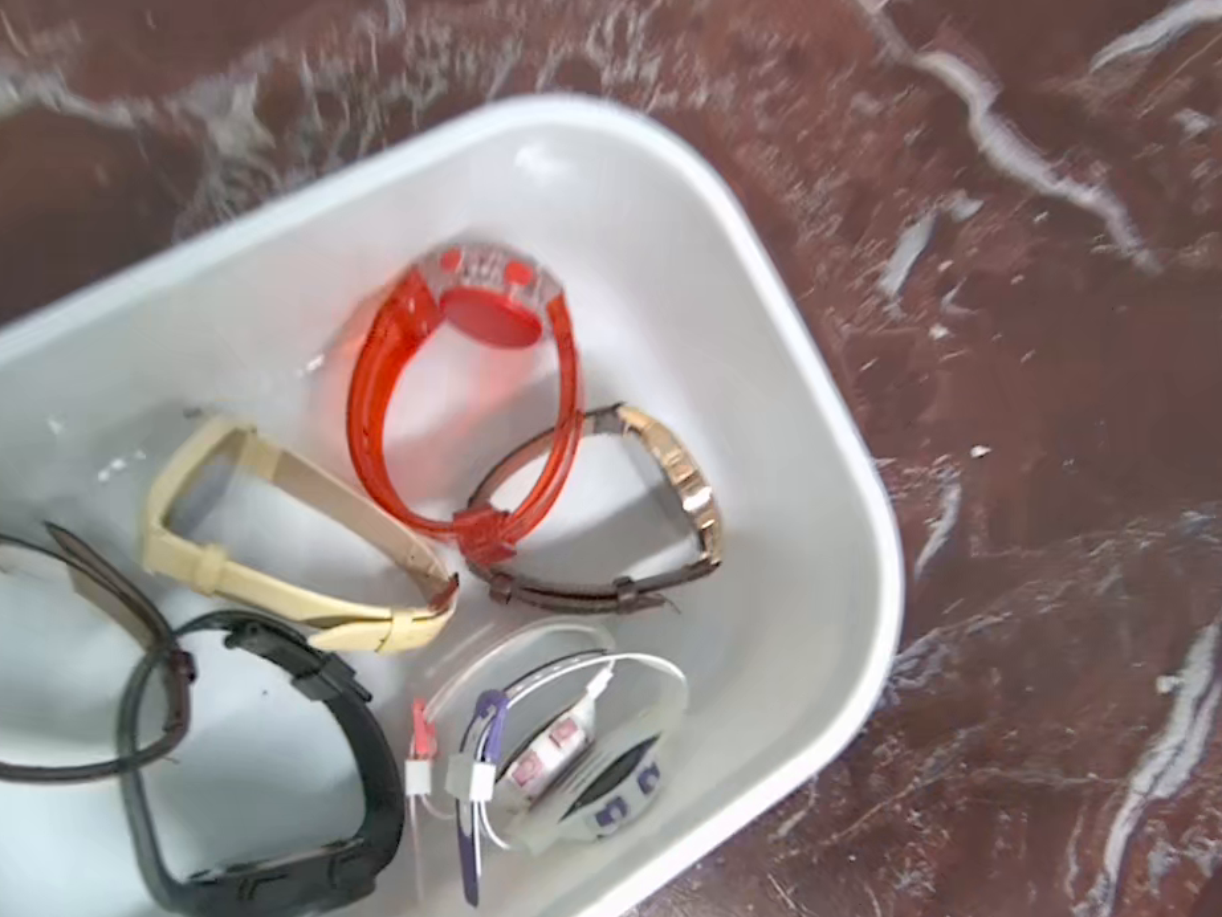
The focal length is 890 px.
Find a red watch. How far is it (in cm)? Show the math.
Location: (479, 288)
Endpoints: (400, 521), (544, 270)
Span in pixels = √((544 - 400)² + (521 - 270)²) = 289 px
Physical span ≈ 7.7 cm
Depth = focal length · physical span / span in pixels = 890 · 7.7 / 289 = 23.7 cm
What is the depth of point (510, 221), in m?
0.238
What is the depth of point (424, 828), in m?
0.236
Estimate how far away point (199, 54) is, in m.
0.258
